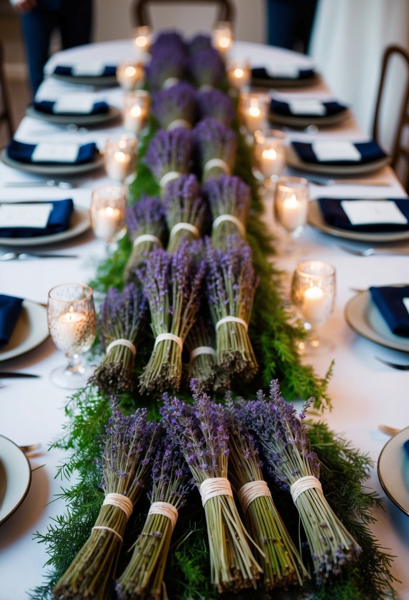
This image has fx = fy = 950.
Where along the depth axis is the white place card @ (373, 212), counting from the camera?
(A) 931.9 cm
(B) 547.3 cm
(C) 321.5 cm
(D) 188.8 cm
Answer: D
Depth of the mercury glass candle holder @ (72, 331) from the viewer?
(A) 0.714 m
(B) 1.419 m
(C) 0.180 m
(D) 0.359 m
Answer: B
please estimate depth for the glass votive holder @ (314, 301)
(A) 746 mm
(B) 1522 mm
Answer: B
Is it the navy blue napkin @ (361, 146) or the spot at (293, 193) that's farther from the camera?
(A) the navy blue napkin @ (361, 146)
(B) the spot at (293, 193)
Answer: A
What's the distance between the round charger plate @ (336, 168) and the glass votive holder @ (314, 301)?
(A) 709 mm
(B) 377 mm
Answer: A
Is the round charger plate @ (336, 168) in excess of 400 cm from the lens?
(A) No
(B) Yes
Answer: A
